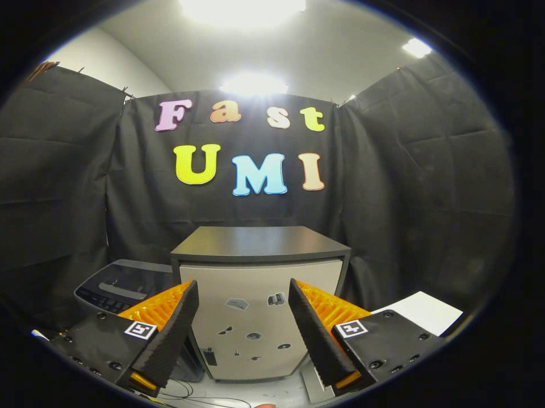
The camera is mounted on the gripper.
[request] What's farther from the viewpoint: pixel (225, 102) or pixel (99, 261)?
Options: pixel (225, 102) | pixel (99, 261)
[reply] pixel (225, 102)
[request] Pick the farther one: pixel (227, 75) or pixel (374, 209).
Options: pixel (227, 75) | pixel (374, 209)
[reply] pixel (227, 75)
[request] Find the depth of pixel (367, 274).
Options: 974 mm | 555 mm | 180 mm | 316 mm
[reply] 974 mm
[request] Looking at this photo, what's the depth of pixel (162, 243)?
Options: 1094 mm | 1957 mm
[reply] 1094 mm
[request] Using depth, how far is pixel (227, 75) from pixel (99, 261)?
Options: 1054 mm | 2195 mm
[reply] 2195 mm
[request] Could you check if pixel (372, 126) is closer to the camera than 2000 mm?
Options: Yes | No
[reply] Yes
[request] For the log: distance between pixel (162, 243) and pixel (225, 102)?
Options: 2065 mm | 1329 mm | 3208 mm
[reply] 1329 mm
